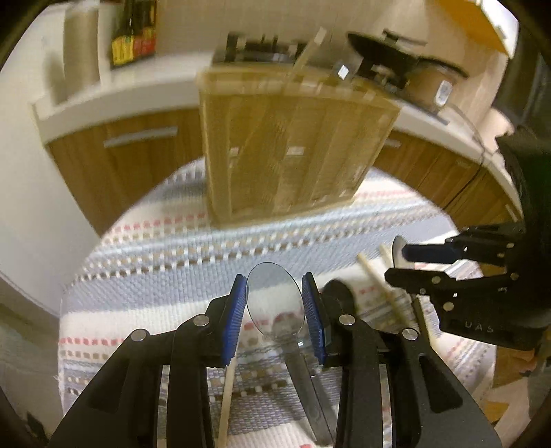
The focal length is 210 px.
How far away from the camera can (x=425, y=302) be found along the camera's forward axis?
0.192m

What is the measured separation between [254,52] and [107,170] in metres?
0.433

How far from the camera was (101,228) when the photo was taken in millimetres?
401

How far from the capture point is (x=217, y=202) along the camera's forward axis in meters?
0.184

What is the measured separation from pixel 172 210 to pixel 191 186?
1.62 inches

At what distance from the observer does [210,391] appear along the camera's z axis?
123 millimetres

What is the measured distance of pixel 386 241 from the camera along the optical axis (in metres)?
0.236

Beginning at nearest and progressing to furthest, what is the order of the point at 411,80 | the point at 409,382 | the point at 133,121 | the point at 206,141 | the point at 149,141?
the point at 409,382, the point at 206,141, the point at 133,121, the point at 149,141, the point at 411,80

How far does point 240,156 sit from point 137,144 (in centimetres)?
26.1

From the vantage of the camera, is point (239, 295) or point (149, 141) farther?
point (149, 141)

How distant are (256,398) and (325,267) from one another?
13.8 cm

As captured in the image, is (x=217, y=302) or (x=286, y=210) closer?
(x=217, y=302)

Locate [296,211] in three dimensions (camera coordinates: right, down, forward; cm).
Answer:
(2.1, -1.8, 22.6)

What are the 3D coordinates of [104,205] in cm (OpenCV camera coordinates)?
(-38.3, -4.9, 35.7)

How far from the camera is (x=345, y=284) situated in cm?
19.3

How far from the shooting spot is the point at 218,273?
0.604 ft

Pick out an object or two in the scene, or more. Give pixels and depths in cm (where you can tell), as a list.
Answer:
- clear plastic spoon [276,310]
- slatted wooden utensil organizer [293,148]: 15.4 cm
- striped woven cloth [172,269]: 17.8 cm

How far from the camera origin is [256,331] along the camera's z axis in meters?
0.159
